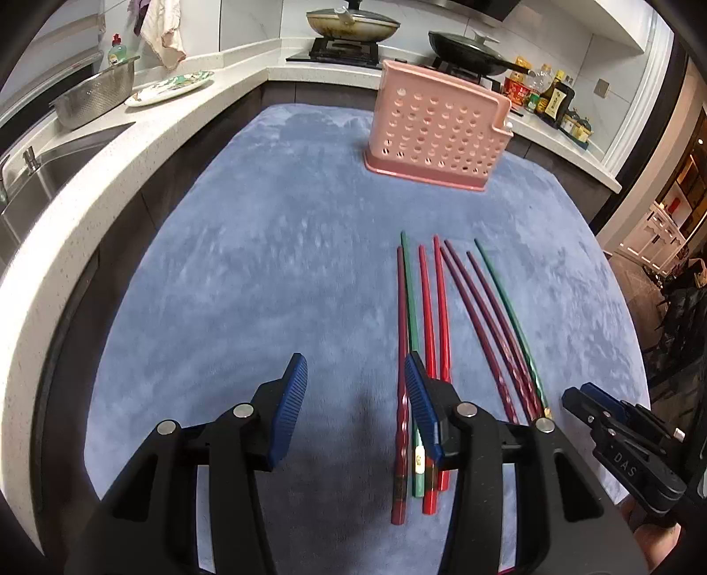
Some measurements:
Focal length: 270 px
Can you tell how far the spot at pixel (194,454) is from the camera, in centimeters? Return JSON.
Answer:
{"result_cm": 6.1}
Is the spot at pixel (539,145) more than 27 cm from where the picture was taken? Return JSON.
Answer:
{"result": true}
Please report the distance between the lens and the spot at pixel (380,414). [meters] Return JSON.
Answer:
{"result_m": 0.176}
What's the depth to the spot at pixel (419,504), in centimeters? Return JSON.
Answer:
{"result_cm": 14.0}
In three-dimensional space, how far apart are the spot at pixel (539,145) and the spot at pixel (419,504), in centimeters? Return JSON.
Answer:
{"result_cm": 93.7}
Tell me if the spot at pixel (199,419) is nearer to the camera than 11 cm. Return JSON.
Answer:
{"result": false}
